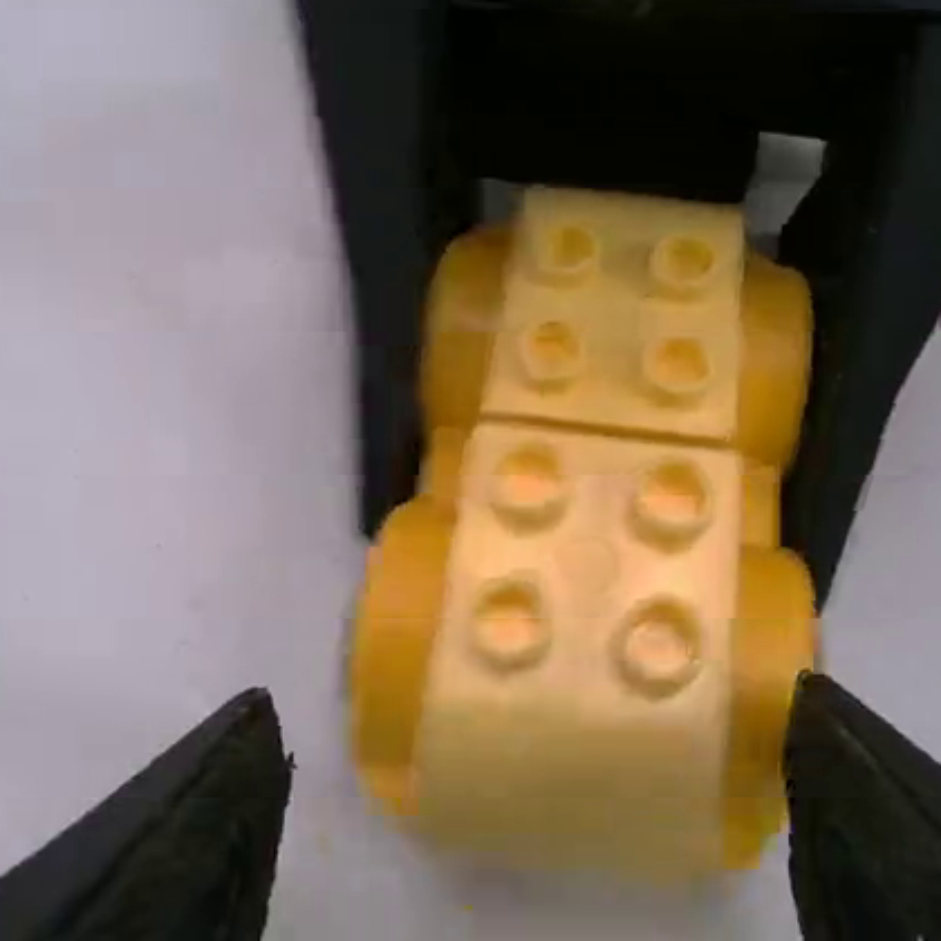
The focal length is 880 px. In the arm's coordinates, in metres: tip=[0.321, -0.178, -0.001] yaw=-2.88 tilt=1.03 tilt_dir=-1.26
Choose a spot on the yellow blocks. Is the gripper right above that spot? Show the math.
Yellow blocks: at (585, 650)
Going straight down, the gripper lands at: (538, 745)
Gap right in the picture ≈ 0.006 m
Gap up in the picture ≈ 0.010 m
Picture right, in the arm's axes = (cos(yaw), sin(yaw)) = (cos(-2.88), sin(-2.88)) = (-0.966, -0.259)
Picture up, in the arm's axes = (-sin(yaw), cos(yaw)) = (0.259, -0.966)
Move = gap right · picture right + gap up · picture up = 0.006 · (-0.966, -0.259) + 0.010 · (0.259, -0.966) = (-0.003, -0.011) m
Target = tip + move = (0.321, -0.178) + (-0.003, -0.011) = (0.318, -0.189) m
Distance to move = √((-0.003)² + (-0.011)²) = 0.011 m
Lined up (within 0.02 m)? 0.011 < 0.02, so yes
